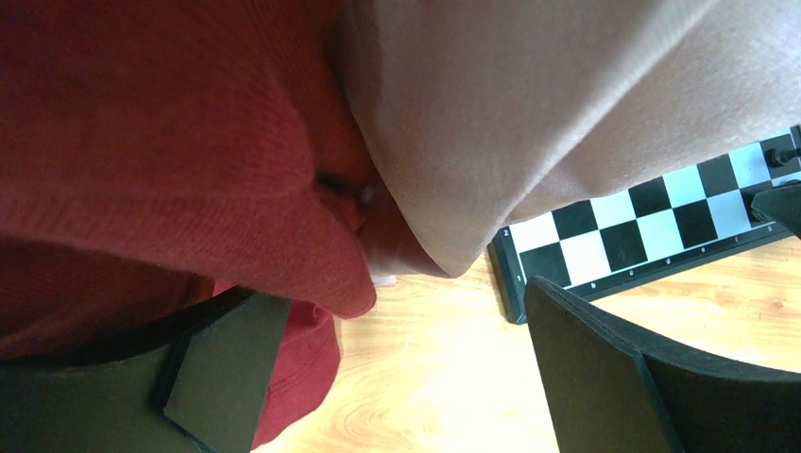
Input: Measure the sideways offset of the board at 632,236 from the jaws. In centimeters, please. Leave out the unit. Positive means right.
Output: 16.0
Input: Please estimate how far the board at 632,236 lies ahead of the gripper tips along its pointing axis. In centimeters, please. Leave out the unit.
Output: 10.5
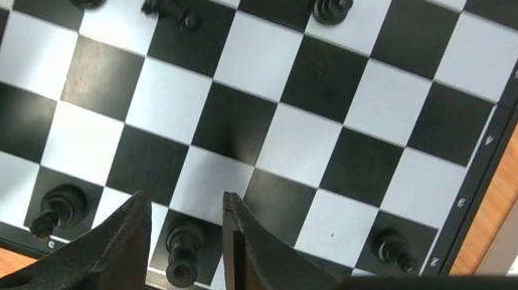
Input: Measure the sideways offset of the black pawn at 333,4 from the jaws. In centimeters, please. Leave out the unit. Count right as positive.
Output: 6.0
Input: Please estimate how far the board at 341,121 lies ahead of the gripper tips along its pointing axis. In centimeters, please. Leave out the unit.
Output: 5.5
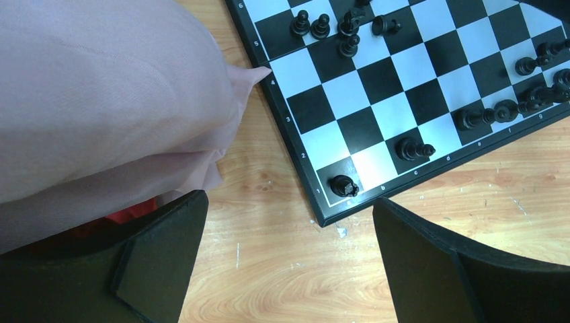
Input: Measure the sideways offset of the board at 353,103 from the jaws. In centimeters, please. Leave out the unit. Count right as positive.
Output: 5.1
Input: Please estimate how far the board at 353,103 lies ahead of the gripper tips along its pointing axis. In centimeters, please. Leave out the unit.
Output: 11.2
